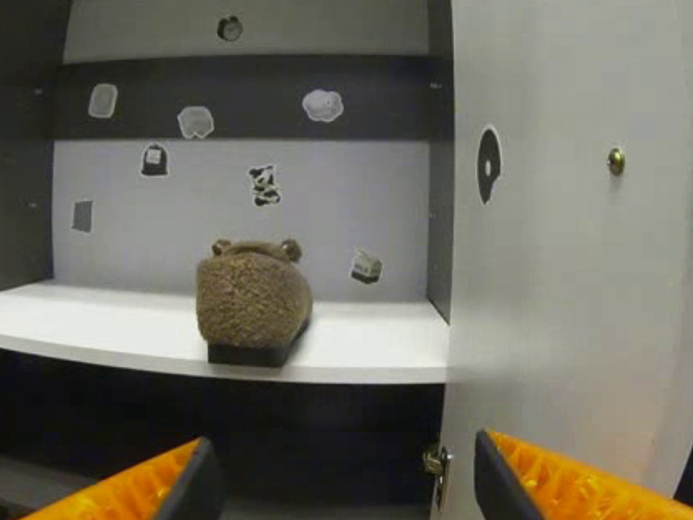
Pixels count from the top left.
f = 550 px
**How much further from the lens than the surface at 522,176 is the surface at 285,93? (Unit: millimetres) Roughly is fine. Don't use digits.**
four hundred six millimetres

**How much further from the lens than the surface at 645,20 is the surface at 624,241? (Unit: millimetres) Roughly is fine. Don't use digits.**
twenty-six millimetres

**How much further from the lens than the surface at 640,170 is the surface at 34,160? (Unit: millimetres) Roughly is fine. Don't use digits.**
four hundred seventy-two millimetres

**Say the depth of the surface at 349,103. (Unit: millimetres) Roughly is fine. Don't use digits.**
six hundred thirty-two millimetres

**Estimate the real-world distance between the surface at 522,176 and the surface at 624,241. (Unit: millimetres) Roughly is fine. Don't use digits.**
ninety-four millimetres

